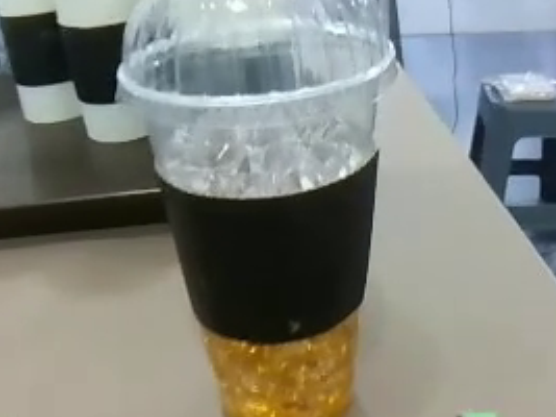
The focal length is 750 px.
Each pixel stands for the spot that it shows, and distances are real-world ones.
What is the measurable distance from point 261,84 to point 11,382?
0.202 m

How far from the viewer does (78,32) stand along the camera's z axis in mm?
522

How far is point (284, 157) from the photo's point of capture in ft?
0.728

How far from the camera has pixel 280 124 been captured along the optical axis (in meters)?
0.214

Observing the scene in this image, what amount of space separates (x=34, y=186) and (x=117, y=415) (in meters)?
0.252

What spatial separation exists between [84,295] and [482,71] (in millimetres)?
3275

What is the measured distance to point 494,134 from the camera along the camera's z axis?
6.407 ft

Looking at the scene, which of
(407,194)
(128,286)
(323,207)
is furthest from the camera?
(407,194)

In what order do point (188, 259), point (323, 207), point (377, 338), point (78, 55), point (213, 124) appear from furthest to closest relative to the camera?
point (78, 55), point (377, 338), point (188, 259), point (323, 207), point (213, 124)

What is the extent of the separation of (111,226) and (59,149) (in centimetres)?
14.0

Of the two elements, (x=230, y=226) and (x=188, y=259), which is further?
(x=188, y=259)

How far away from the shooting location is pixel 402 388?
12.22 inches

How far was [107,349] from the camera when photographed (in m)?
0.350

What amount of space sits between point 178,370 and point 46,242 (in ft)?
0.512

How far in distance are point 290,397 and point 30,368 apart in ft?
0.450

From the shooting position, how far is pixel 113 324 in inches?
14.47

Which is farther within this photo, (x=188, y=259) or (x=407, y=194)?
(x=407, y=194)

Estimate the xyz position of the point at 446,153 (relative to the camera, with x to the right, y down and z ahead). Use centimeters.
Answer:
(11.9, -3.9, 52.1)

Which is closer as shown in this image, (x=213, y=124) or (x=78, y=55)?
(x=213, y=124)

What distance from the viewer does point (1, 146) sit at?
1.911 feet

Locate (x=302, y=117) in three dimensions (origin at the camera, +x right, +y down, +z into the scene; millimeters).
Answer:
(7, -26, 215)

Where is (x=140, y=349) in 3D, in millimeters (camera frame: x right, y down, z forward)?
(-65, 66, 348)

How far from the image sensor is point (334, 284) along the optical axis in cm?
25.4
